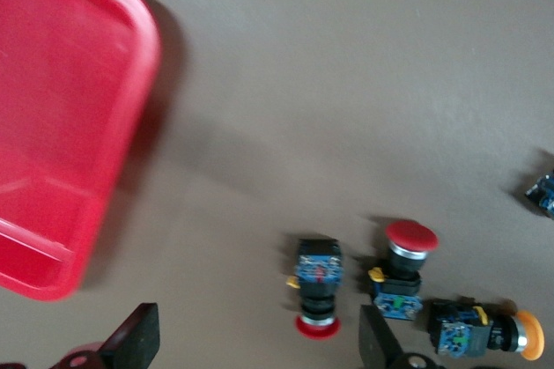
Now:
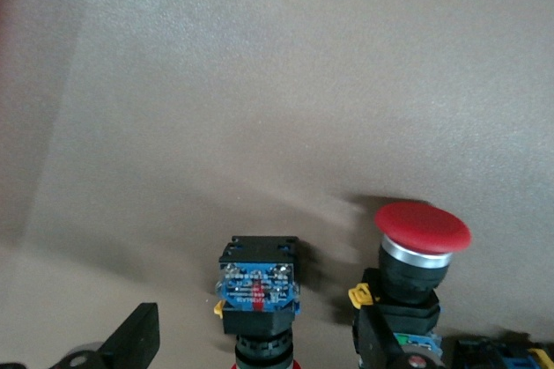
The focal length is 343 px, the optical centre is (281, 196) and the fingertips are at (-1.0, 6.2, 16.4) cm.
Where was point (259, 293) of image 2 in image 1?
[320, 272]
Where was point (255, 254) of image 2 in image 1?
[318, 250]
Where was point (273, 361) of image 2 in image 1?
[324, 312]
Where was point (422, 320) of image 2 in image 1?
[411, 287]
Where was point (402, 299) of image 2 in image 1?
[399, 276]
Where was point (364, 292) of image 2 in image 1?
[378, 272]
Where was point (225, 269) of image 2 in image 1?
[300, 258]
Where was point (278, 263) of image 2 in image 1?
[331, 255]
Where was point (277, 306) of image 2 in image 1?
[330, 279]
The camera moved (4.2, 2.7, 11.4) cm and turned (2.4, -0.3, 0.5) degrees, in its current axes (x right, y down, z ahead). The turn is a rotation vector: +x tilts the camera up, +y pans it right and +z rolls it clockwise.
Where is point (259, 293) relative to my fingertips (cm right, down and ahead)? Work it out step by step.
In image 1: (320, 272)
Lens distortion: small
With the camera's turn undone = (320, 272) rotated by (-2.4, 0.3, -0.5) degrees = (323, 287)
Shift in x = 323 - 259 = 64 px
Pixels from centre = 323 - 281 = 42 px
Depth = (focal length * move right - pixels from centre * move ahead) / shift = (343 * 4.2 - 42 * 11.4) / 64 = (1440.6 - 478.8) / 64 = 961.8 / 64 = 15.0 cm
Right of the camera = (x - centre x) * depth / focal length = (259 - 281) * 15.0 / 343 = -1.0 cm
Down from the camera = (y - centre y) * depth / focal length = (293 - 196) * 15.0 / 343 = 4.2 cm
From the fingertips = (right, down, depth) - fingertips = (-1.0, 4.2, 15.0) - (-1.0, 6.2, 16.4) = (0.0, -2.0, -1.4) cm
Would closing now pinch that exact spot? no
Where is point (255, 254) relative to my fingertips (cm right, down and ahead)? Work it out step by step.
In image 1: (318, 250)
Lens distortion: small
With the camera's turn undone = (318, 250) rotated by (-2.4, 0.3, -0.5) degrees = (321, 265)
Shift in x = 321 - 255 = 66 px
Pixels from centre = 321 - 281 = 40 px
Depth = (focal length * move right - pixels from centre * move ahead) / shift = (343 * 4.2 - 40 * 11.4) / 66 = (1440.6 - 456) / 66 = 984.6 / 66 = 14.9 cm
Right of the camera = (x - centre x) * depth / focal length = (255 - 281) * 14.9 / 343 = -1.1 cm
Down from the camera = (y - centre y) * depth / focal length = (254 - 196) * 14.9 / 343 = 2.5 cm
From the fingertips = (right, down, depth) - fingertips = (-1.1, 2.5, 14.9) - (-1.0, 6.2, 16.4) = (-0.1, -3.7, -1.5) cm
Would closing now pinch that exact spot? no
